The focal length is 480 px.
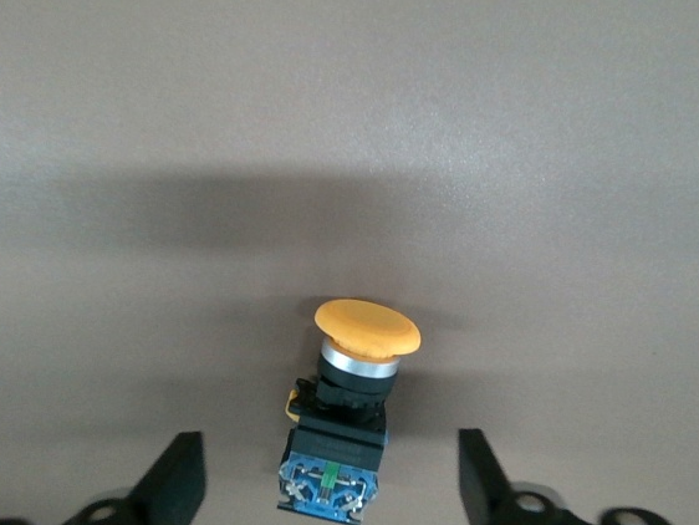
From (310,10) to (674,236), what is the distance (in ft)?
0.544

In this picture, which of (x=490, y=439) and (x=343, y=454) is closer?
(x=343, y=454)

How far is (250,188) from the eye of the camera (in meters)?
0.185

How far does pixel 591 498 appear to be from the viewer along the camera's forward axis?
0.206 m

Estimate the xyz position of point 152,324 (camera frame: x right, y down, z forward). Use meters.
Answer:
(-0.079, 0.025, 0.194)

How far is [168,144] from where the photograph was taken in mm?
183

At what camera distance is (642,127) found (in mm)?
181

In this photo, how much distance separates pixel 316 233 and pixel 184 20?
0.297 ft

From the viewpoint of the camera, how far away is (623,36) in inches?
6.91

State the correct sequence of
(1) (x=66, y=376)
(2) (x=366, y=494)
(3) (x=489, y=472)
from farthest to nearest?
(1) (x=66, y=376)
(2) (x=366, y=494)
(3) (x=489, y=472)

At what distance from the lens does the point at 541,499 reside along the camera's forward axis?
0.105 metres

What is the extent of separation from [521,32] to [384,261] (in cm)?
9.9

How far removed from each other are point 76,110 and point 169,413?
0.124 m

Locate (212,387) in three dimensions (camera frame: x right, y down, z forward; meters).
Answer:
(-0.056, 0.052, 0.199)

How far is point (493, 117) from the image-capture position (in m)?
0.181

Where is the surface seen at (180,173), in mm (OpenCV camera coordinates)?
(-64, -34, 185)

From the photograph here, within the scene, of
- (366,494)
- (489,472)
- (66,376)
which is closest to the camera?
(489,472)

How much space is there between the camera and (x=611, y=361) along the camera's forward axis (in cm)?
19.6

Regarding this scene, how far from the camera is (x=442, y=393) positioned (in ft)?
0.652

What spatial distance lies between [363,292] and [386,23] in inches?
3.99

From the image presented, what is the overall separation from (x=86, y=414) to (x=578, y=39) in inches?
9.62

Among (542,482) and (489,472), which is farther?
(542,482)
